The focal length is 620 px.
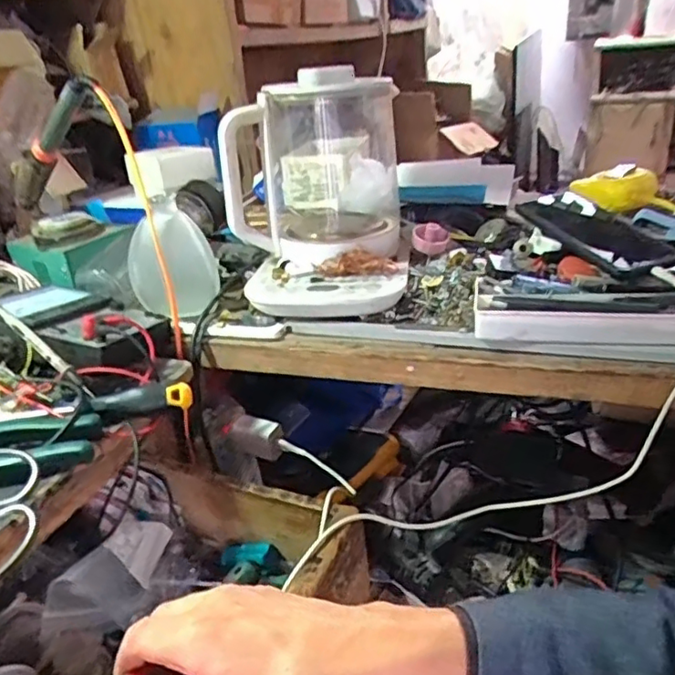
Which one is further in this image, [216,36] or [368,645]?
[216,36]

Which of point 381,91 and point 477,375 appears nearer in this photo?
point 477,375

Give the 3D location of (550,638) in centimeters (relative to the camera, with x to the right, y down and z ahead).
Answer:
(11.6, 16.3, 33.4)

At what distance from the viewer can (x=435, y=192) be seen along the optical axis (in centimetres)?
73.1

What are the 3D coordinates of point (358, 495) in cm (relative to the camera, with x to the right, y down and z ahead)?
(3.1, 22.9, 89.3)

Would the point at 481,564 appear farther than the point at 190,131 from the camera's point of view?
No

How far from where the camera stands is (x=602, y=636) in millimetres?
336

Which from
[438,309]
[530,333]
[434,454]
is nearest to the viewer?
[530,333]

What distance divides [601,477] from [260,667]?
588 mm

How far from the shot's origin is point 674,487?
0.75m

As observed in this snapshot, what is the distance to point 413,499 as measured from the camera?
2.904 feet

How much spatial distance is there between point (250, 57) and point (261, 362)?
777 millimetres

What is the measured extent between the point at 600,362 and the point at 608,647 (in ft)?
0.80

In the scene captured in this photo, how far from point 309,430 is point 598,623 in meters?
0.65

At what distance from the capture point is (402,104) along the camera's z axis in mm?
1696

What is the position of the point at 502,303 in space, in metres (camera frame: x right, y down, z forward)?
(0.147, -0.031, 0.550)

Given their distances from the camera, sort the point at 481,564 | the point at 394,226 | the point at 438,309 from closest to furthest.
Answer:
the point at 438,309
the point at 394,226
the point at 481,564

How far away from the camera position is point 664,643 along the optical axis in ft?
1.08

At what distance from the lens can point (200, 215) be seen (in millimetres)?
764

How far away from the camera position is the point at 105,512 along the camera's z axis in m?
0.61

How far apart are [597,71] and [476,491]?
7.496ft

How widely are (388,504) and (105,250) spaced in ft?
1.69

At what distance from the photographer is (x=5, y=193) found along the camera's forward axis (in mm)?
811
